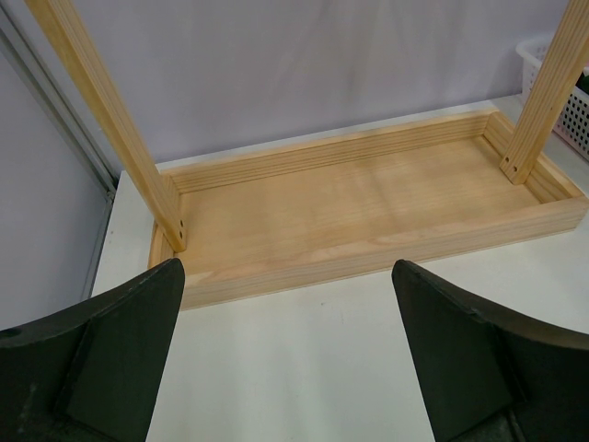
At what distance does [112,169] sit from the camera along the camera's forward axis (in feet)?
2.197

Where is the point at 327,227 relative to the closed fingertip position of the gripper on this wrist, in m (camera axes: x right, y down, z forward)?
(0.047, -0.014, 0.375)

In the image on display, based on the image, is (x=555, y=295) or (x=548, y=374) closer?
(x=548, y=374)

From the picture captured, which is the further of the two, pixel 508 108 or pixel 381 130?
pixel 508 108

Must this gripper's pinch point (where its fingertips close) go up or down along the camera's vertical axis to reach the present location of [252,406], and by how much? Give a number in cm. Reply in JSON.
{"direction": "down", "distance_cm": 17.4}

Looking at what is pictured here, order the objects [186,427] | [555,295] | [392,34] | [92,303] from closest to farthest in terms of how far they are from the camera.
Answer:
[92,303] < [186,427] < [555,295] < [392,34]

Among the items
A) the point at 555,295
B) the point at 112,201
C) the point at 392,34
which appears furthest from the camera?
the point at 112,201

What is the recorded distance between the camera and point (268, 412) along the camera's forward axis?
374 mm

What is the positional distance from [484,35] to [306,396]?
0.640 metres

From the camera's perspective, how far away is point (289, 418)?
1.204 ft

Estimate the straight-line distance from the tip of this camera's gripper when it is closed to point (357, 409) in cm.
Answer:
28.2

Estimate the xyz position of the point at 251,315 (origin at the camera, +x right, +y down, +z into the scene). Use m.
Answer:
(-0.055, 0.114, 0.449)

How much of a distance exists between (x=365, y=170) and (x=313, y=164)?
0.289 feet

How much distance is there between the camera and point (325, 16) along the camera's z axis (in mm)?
543

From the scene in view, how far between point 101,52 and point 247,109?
23.4cm

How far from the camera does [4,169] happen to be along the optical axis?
43.5 cm

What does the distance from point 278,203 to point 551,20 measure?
0.568 m

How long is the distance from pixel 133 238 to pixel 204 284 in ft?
0.649

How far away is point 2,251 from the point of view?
1.351 ft

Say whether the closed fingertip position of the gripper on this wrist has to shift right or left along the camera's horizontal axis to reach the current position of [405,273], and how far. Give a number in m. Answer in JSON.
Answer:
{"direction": "right", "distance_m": 0.045}

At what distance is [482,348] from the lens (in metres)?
0.083

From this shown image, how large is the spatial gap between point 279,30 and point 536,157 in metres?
0.420

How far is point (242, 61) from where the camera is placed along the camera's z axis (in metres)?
0.571

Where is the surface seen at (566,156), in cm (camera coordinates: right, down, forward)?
(43.2, -10.9, 56.6)

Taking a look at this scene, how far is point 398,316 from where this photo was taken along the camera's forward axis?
42.7 cm

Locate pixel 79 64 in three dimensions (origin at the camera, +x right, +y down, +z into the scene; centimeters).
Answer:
(-19.2, -14.1, 31.5)

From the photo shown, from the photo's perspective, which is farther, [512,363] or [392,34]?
[392,34]
